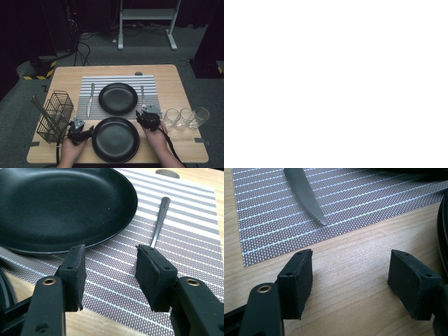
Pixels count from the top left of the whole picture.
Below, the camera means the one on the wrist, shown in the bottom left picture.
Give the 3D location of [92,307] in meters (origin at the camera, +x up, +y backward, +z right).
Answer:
(-0.051, -0.139, -0.018)

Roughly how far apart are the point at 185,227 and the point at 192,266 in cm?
6.9

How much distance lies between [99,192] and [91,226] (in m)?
0.077

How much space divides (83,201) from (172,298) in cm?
18.8

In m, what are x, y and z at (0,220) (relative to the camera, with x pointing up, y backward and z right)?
(0.039, -0.172, -0.136)

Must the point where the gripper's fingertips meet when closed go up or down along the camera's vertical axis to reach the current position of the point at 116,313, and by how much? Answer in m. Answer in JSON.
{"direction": "down", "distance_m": 0.048}

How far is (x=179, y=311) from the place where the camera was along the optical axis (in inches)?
2.72

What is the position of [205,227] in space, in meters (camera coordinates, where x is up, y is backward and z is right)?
(0.036, -0.230, 0.134)

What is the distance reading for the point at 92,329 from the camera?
0.420ft

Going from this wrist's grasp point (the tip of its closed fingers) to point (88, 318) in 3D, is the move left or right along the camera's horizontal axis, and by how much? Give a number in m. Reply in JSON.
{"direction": "left", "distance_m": 0.020}

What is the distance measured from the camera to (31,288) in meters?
0.140

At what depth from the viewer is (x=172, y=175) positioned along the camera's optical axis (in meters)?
0.323

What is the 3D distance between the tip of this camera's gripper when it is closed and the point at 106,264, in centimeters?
5.7

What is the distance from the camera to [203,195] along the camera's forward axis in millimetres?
285

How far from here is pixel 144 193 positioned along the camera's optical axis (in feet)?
0.875

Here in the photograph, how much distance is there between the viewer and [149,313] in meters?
0.143

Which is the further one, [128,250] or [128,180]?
[128,180]

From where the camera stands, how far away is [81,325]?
128 millimetres

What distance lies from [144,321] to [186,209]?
19.4 cm

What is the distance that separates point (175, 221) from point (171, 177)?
138mm

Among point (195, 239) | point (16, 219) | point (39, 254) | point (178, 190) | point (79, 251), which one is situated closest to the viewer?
point (79, 251)

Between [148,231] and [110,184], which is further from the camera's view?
[110,184]

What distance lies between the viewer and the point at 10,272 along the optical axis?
147mm

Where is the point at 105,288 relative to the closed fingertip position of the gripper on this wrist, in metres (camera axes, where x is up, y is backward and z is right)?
(-0.028, -0.039, -0.006)

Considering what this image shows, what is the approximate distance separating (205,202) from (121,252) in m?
0.192

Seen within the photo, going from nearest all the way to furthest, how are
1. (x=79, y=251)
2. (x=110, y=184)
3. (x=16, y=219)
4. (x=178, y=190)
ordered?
(x=79, y=251)
(x=16, y=219)
(x=110, y=184)
(x=178, y=190)

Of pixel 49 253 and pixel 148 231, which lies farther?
pixel 148 231
